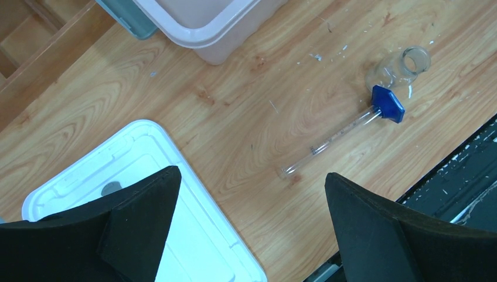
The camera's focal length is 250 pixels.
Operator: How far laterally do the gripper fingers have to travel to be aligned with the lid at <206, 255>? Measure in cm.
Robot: left: 6.4 centimeters
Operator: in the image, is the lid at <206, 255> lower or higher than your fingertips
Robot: lower
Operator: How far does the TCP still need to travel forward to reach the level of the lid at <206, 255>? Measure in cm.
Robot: 2.1 centimeters
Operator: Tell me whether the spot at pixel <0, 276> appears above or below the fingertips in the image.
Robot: below
